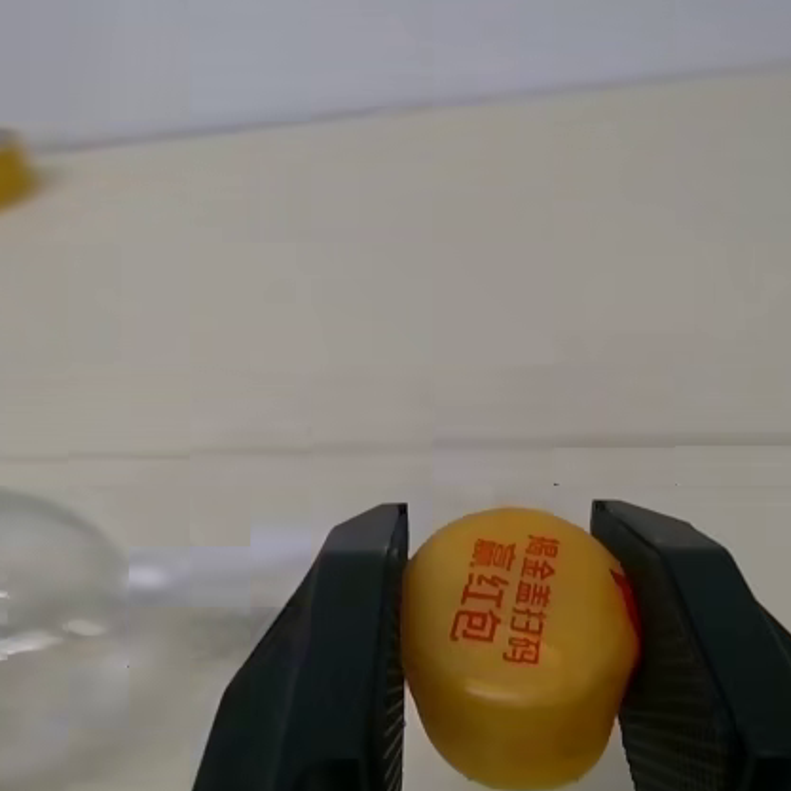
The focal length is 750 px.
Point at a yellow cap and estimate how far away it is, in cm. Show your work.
Position in the image: (518, 606)
Edge pixels: (520, 509), (520, 790)
Size in the image = 790 − 509 = 281 px
Real size ≈ 3.1 cm
Depth = focal length × real size / size in the image = 750 × 3.1 / 281 = 8.3 cm
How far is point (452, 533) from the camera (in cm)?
8.7
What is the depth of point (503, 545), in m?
0.084
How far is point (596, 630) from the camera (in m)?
0.075
